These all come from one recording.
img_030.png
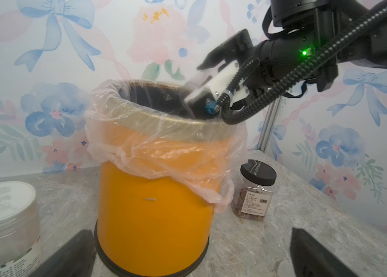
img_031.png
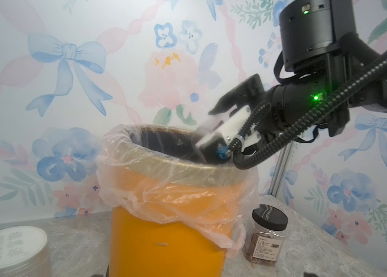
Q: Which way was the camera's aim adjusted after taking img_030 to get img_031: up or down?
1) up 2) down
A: 1
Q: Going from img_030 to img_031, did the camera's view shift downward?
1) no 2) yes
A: 1
